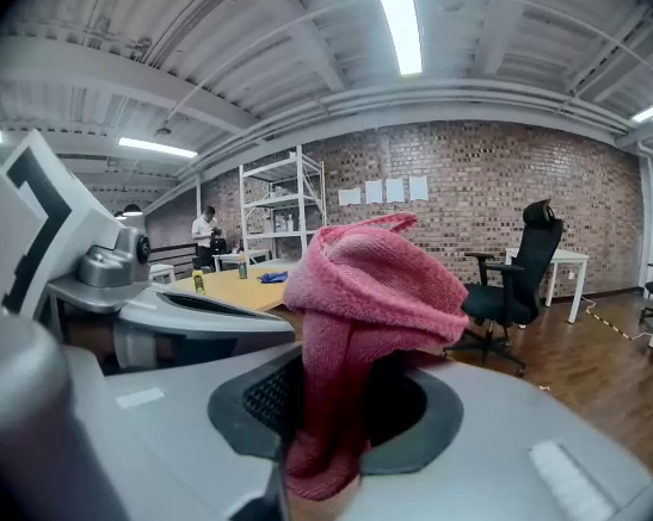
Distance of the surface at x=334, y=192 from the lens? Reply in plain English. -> The camera is 2.38 m from the surface at x=334, y=192.
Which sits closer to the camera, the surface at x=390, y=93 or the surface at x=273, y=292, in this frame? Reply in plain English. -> The closer one is the surface at x=273, y=292.
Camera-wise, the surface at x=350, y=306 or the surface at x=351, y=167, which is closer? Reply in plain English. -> Looks like the surface at x=350, y=306.
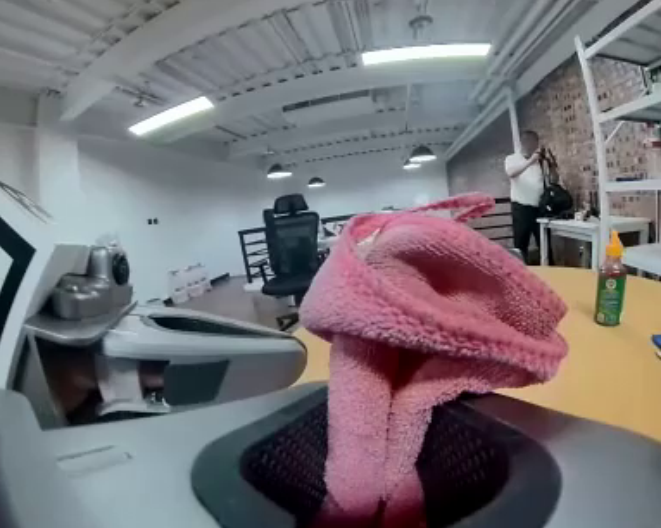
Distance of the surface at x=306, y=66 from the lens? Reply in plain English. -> The camera is 2.98 m from the surface at x=306, y=66.
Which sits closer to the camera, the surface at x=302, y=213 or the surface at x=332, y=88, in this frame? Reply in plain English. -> The closer one is the surface at x=302, y=213.
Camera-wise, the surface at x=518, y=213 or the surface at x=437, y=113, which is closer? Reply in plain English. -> Looks like the surface at x=518, y=213.
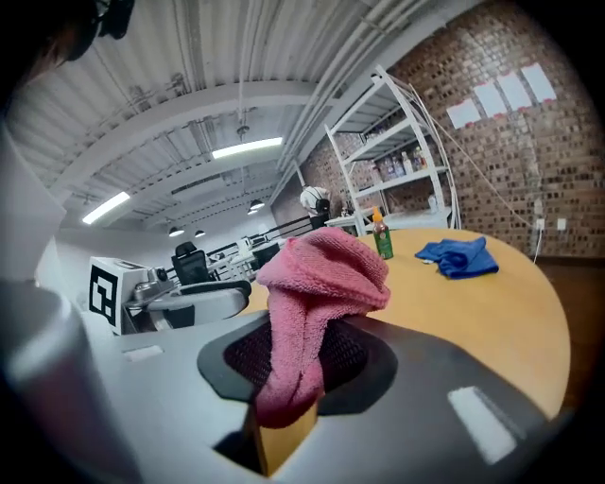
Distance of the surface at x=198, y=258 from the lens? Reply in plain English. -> The camera is 1.92 m from the surface at x=198, y=258.
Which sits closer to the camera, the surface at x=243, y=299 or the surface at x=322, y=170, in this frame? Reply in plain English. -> The closer one is the surface at x=243, y=299.
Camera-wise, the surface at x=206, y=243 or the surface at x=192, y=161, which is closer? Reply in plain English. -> Looks like the surface at x=192, y=161.
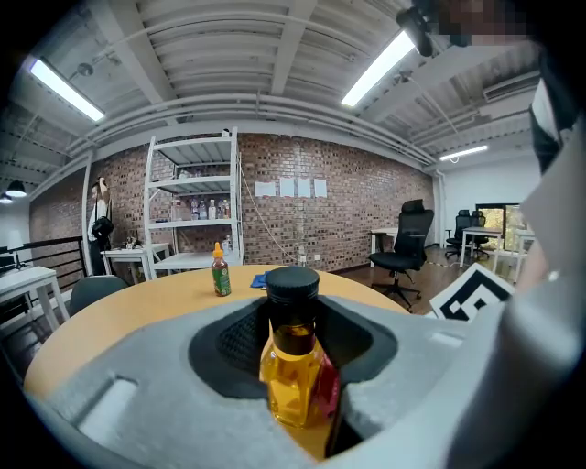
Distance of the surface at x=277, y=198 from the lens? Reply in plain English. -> The camera is 2.00 m from the surface at x=277, y=198.
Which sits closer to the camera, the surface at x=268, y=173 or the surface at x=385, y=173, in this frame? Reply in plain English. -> The closer one is the surface at x=268, y=173.
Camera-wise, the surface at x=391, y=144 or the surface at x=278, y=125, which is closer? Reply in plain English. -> Looks like the surface at x=278, y=125.
